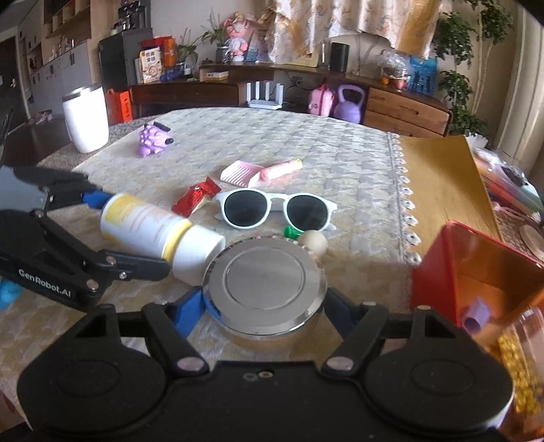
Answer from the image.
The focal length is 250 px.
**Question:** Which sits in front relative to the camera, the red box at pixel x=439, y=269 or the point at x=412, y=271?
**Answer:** the red box at pixel x=439, y=269

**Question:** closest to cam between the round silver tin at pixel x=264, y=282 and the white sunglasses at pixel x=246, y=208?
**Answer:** the round silver tin

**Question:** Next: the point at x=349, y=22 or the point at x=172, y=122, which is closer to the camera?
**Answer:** the point at x=172, y=122

